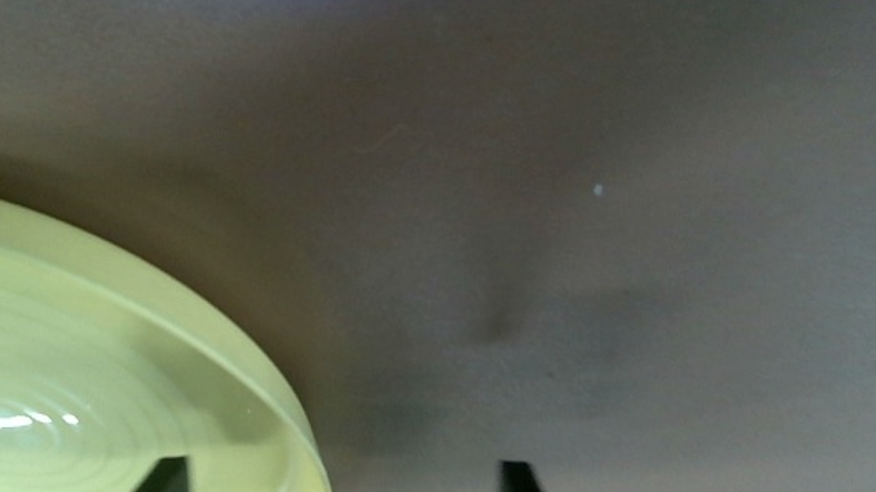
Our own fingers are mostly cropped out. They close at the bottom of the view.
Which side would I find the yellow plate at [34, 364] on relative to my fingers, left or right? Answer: left
